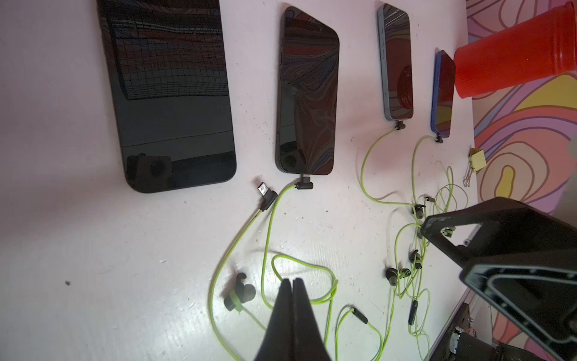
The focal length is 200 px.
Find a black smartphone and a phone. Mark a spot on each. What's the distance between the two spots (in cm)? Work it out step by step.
Black smartphone: at (163, 43), depth ~ 13.4 cm
Phone: at (309, 40), depth ~ 20.4 cm
Difference across the image ~ 11.4 cm
Depth difference = 20.4 - 13.4 = 7.0 cm
Straight-line distance = sqrt(difference across the image**2 + depth difference**2) = sqrt(11.4**2 + 7.0**2) = 13.4 cm
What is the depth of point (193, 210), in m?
0.151
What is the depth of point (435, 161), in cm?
38.7
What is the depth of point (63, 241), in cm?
11.4
